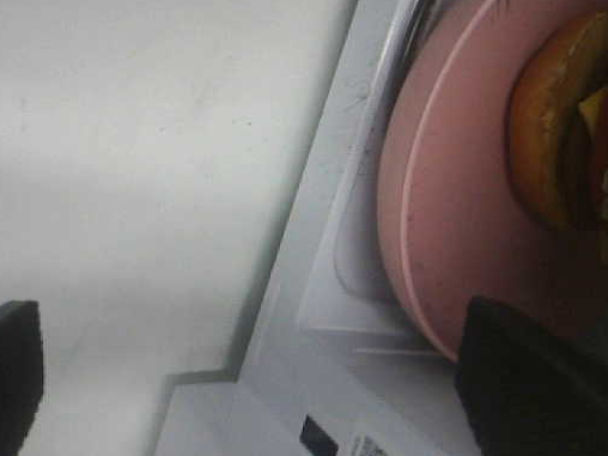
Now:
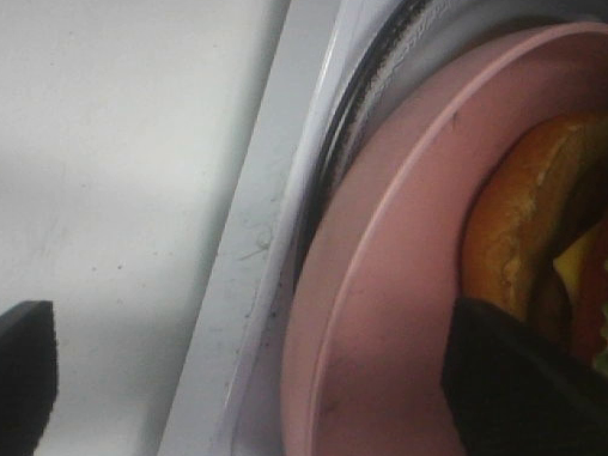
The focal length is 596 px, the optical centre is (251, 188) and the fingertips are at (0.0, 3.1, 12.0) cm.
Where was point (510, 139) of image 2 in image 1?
[549, 29]
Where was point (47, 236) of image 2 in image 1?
[204, 92]
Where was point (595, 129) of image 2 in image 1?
out of view
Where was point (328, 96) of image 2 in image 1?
out of view
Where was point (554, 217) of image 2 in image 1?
[581, 84]
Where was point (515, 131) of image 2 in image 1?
[552, 23]
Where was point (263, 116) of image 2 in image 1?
[362, 4]
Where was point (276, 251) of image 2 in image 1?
[373, 100]
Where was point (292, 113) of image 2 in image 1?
out of view
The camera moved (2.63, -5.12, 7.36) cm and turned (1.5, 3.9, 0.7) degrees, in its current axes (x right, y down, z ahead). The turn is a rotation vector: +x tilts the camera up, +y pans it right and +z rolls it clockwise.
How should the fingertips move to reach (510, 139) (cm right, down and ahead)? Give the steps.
In image 1: (549, 29)
Lens distortion: small
With the camera's turn undone = (549, 29) rotated by (-1.5, -3.9, -0.7) degrees = (496, 47)
Shift in y = 47 - 139 = -92 px
Pixels from centre = 47 - 188 = -141 px
Depth = (focal length · move down - pixels from centre · move ahead) / shift = (596 · (-5.12) - (-141) · 7.36) / (-92) = (-3051.52 - (-1037.76)) / (-92) = -2013.76 / (-92) = 21.9 cm
Right of the camera = (x - centre x) · depth / focal length = (510 - 251) · 21.9 / 596 = 9.5 cm
Down from the camera = (y - centre y) · depth / focal length = (139 - 188) · 21.9 / 596 = -1.8 cm
From the fingertips = (right, down, depth) - fingertips = (9.5, -1.8, 21.9) - (0.0, 3.1, 12.0) = (9.5, -4.9, 9.9) cm
Would closing now pinch that exact spot? no
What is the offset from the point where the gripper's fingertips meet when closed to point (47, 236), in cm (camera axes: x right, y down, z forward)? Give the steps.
In image 1: (204, 92)
Lens distortion: small
With the camera's turn undone = (204, 92) rotated by (-1.5, -3.9, -0.7) degrees = (162, 108)
Shift in y = 108 - 236 = -128 px
Pixels from centre = 108 - 188 = -80 px
Depth = (focal length · move down - pixels from centre · move ahead) / shift = (596 · (-5.12) - (-80) · 7.36) / (-128) = (-3051.52 - (-588.8)) / (-128) = -2462.72 / (-128) = 19.2 cm
Right of the camera = (x - centre x) · depth / focal length = (47 - 251) · 19.2 / 596 = -6.6 cm
Down from the camera = (y - centre y) · depth / focal length = (236 - 188) · 19.2 / 596 = 1.5 cm
From the fingertips = (right, down, depth) - fingertips = (-6.6, 1.5, 19.2) - (0.0, 3.1, 12.0) = (-6.6, -1.6, 7.2) cm
Would closing now pinch that exact spot? no
